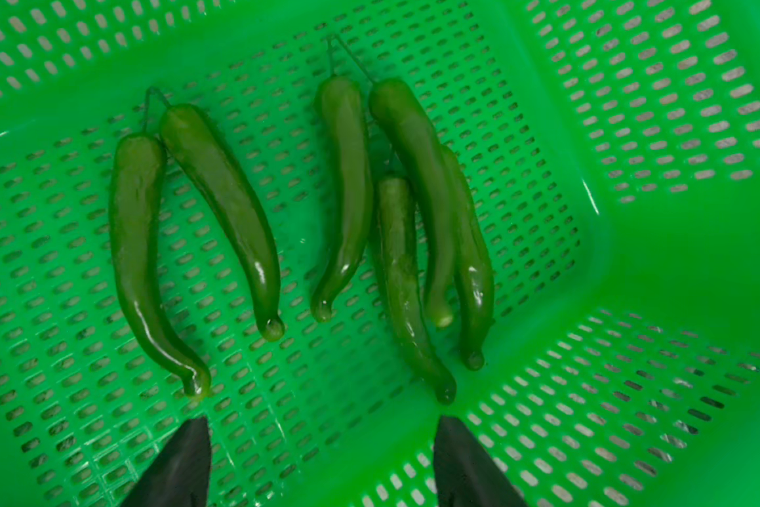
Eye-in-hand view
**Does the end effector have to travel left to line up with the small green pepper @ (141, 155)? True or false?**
True.

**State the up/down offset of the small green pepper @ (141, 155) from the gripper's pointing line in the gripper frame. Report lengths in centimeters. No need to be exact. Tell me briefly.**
2 centimeters up.

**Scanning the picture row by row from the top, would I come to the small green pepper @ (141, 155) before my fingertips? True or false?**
True.

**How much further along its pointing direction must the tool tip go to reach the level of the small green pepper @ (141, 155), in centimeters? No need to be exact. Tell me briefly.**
Around 10 centimeters to go.

